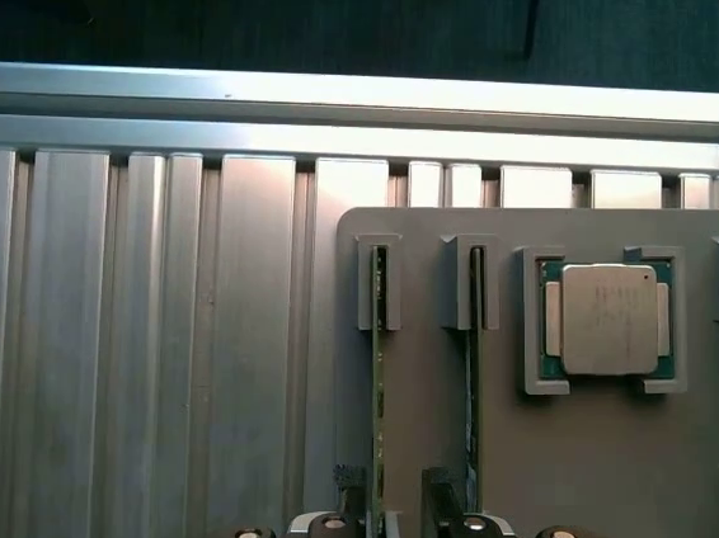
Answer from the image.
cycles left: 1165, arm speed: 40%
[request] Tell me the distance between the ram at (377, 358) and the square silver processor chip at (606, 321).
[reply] around 9.0 cm
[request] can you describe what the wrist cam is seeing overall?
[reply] A grey holder sits on a ridged, silvery metal surface, with two thin green circuit boards standing on edge and a silver-lidded processor on a green base held by corner brackets. Parts of the gripper show along the bottom edge. The background at the top is dark.
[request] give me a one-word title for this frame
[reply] Electronics
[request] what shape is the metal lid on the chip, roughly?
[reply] Roughly square, with side tabs
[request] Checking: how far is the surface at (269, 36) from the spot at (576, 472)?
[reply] around 111.3 cm
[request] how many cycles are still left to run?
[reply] 1165 cycles
